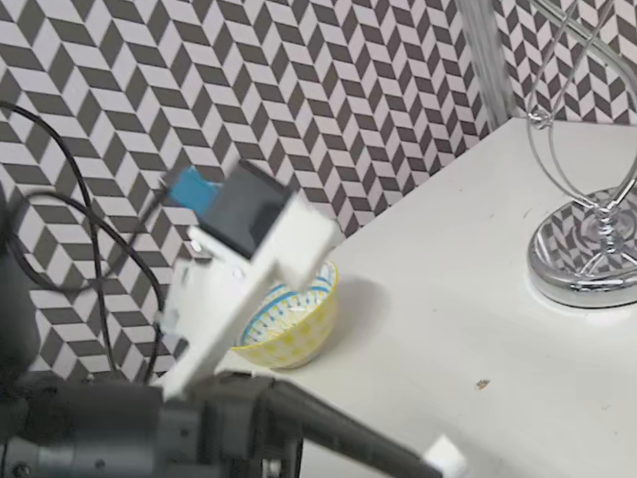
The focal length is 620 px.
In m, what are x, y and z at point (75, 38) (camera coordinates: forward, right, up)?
(0.614, -0.205, 0.158)

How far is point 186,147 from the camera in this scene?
0.68 metres

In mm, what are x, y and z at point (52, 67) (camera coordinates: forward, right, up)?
(610, -224, 133)

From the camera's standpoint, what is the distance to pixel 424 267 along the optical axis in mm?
602

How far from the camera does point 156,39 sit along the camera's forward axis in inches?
25.44

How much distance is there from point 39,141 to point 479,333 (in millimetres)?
425

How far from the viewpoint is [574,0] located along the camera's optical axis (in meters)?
0.67

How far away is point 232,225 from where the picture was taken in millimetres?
243

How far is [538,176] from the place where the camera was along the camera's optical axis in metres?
0.67

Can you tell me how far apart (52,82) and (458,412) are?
1.475 feet

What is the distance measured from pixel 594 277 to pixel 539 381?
9.9 centimetres

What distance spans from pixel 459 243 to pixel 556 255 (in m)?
0.13

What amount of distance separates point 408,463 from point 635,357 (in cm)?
23.9

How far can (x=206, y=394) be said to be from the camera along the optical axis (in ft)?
0.75

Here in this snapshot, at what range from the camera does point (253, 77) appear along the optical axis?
2.295 ft

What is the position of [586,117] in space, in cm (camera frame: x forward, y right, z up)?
(73.9, 33.6, 13.8)

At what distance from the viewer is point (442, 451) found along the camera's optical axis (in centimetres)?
24.7

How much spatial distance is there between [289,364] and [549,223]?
0.26 meters
